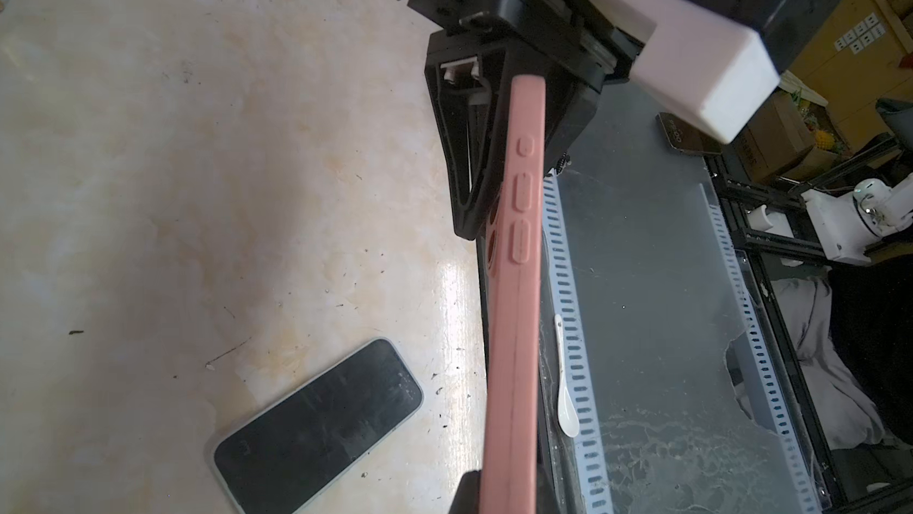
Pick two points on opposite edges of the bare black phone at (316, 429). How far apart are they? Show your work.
Actual span ≈ 7.2 cm
Edge pixels: (291, 393), (345, 470)
Apparent span = √((345 − 291)² + (470 − 393)²) = 94 px
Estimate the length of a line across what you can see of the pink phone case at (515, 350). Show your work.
Actual span ≈ 1.0 cm
Edge pixels: (489, 349), (537, 351)
Apparent span = √((537 − 489)² + (351 − 349)²) = 48 px
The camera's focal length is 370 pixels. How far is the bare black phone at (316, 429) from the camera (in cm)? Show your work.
Depth = focal length × actual span ÷ apparent span = 370 × 7.2 ÷ 94 = 28.3 cm
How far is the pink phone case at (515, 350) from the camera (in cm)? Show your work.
Depth = focal length × actual span ÷ apparent span = 370 × 1.0 ÷ 48 = 7.7 cm
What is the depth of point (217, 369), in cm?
28.7
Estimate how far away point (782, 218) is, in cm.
77.1
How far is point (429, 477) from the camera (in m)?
0.327
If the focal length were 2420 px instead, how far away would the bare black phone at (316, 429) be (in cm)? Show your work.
Depth = focal length × actual span ÷ apparent span = 2420 × 7.2 ÷ 94 = 185.4 cm
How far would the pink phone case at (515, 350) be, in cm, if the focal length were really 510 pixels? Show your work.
Depth = focal length × actual span ÷ apparent span = 510 × 1.0 ÷ 48 = 10.6 cm
